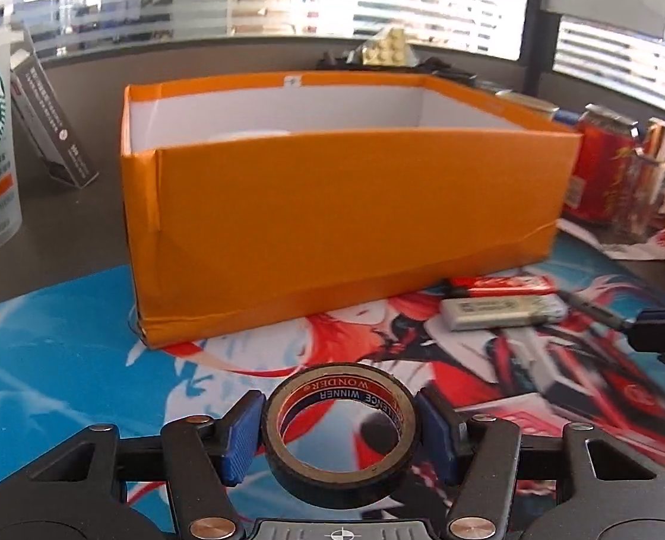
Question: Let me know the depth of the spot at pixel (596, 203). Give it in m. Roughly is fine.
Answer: Maybe 0.38 meters.

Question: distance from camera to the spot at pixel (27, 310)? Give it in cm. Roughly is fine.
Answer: The spot at pixel (27, 310) sits about 23 centimeters away.

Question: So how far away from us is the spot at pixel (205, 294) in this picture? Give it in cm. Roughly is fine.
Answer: Looks like 21 centimeters.

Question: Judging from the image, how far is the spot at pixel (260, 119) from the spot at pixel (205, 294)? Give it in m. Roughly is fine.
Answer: Best guess: 0.21 meters.

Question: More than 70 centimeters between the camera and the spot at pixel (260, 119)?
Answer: nope

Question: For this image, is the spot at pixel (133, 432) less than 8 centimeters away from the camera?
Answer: nope

